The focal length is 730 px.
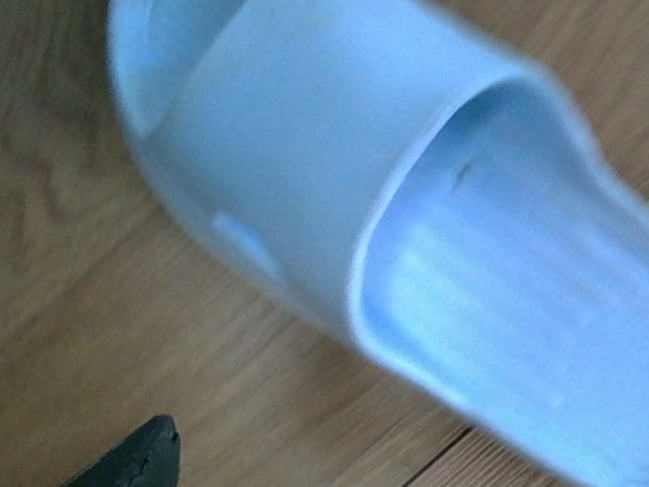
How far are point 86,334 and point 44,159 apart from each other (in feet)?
0.186

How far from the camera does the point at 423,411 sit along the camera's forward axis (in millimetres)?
226

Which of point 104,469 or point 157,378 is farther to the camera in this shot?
point 157,378

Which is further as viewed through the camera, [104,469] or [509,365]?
[509,365]

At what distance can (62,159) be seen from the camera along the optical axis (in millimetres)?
241

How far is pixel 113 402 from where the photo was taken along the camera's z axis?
24.1cm

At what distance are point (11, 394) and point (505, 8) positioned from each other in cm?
20.1

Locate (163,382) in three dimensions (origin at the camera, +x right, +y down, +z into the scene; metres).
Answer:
(-0.051, 0.045, 0.239)

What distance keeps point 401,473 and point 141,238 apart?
11.1 cm

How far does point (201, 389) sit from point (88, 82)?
102 mm

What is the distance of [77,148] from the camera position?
0.240 metres

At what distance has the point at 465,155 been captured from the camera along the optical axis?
0.221 metres

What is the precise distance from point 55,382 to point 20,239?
0.153ft

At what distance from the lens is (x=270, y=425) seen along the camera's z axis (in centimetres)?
23.4

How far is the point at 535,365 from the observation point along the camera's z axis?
0.219 m

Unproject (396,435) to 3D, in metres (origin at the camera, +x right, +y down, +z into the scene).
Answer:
(0.023, 0.061, 0.228)

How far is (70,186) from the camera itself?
0.241m

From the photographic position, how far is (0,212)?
24.4 cm

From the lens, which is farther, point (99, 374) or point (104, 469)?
point (99, 374)

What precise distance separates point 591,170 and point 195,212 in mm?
121

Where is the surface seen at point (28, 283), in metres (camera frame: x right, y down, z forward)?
(-0.093, 0.013, 0.244)
